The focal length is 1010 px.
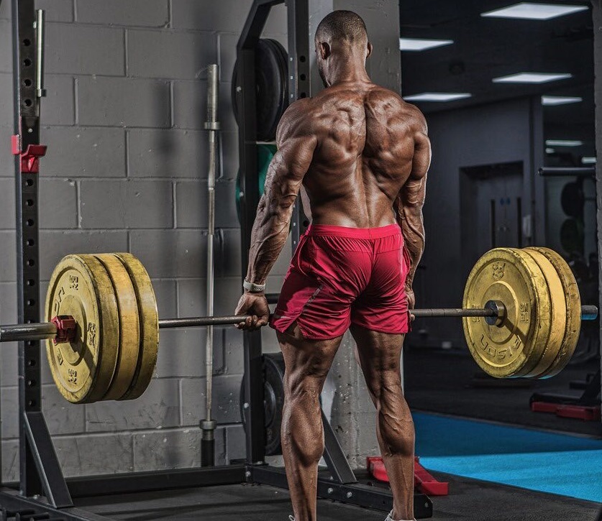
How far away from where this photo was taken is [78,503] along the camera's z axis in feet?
12.0

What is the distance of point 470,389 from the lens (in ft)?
23.5

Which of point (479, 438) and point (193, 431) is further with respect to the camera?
point (479, 438)

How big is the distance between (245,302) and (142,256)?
53.6 inches

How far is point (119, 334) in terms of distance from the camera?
2670 millimetres

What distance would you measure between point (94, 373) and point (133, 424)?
1.41 m

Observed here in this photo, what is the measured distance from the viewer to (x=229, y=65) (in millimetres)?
4227

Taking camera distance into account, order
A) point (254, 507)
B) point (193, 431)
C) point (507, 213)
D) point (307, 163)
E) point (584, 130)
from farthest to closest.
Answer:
1. point (584, 130)
2. point (507, 213)
3. point (193, 431)
4. point (254, 507)
5. point (307, 163)

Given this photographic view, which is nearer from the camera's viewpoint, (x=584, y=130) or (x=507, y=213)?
(x=507, y=213)

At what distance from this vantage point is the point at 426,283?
11.9 meters

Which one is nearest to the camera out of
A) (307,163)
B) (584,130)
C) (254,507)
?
(307,163)

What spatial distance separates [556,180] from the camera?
45.7 feet

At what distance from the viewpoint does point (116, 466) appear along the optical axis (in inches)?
159

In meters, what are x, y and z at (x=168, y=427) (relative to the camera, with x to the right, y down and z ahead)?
(-0.54, 0.68, 4.14)

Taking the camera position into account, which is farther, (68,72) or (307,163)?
(68,72)

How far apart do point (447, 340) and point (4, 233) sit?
26.4ft

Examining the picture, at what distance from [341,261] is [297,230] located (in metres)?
0.98

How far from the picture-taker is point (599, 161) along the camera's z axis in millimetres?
4781

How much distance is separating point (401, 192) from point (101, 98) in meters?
1.56

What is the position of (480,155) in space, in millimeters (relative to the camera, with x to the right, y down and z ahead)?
(1945, -1136, 10961)

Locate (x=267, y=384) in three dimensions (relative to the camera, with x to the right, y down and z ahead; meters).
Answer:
(-0.13, 0.50, 4.10)

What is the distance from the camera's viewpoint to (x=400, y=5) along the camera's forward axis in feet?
23.1

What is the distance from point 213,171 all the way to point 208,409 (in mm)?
965
